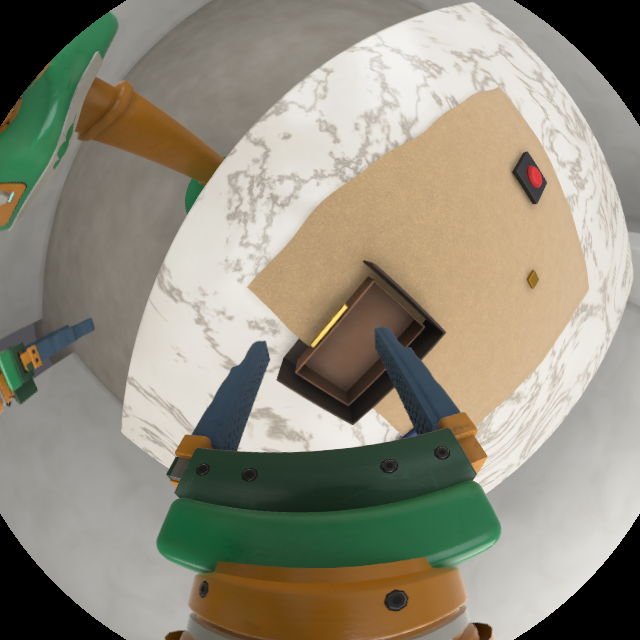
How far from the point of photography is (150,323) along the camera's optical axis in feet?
1.191

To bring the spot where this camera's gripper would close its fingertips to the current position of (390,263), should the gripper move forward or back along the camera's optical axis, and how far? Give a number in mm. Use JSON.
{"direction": "forward", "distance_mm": 159}

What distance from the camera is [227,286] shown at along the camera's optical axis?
1.123 feet

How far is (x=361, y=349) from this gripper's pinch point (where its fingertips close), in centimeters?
21.0

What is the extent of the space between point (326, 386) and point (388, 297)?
0.174m

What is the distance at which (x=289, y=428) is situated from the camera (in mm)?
436

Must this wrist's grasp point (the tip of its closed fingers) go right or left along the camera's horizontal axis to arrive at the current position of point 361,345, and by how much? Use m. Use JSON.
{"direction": "right", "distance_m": 0.067}

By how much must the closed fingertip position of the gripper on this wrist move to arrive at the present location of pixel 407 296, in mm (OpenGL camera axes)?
(112, 49, -107)

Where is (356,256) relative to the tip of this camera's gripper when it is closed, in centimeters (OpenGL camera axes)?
(5.4, 11.3, -15.6)

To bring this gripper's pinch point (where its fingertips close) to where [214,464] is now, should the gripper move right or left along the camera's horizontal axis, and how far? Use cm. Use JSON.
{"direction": "left", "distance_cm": 3.2}

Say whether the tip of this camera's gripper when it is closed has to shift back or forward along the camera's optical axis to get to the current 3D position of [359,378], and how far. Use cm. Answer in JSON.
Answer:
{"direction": "forward", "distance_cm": 21.5}

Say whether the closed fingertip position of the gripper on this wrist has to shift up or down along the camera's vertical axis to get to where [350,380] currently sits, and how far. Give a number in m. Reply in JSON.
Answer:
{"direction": "down", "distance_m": 0.088}

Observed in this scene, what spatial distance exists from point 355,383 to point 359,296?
166 mm

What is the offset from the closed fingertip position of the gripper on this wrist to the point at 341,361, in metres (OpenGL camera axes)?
(0.035, -0.051, -0.204)

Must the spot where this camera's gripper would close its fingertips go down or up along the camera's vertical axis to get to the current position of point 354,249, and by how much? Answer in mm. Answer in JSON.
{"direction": "up", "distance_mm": 123}

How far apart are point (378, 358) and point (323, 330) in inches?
4.74

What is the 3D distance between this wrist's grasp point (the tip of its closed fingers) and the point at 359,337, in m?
0.201

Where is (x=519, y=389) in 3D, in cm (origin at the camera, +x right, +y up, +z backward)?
(54.1, -18.9, -42.1)

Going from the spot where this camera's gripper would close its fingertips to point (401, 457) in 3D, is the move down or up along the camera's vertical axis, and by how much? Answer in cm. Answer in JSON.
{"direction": "down", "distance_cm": 1.8}

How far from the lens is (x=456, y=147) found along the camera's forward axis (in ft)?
0.843
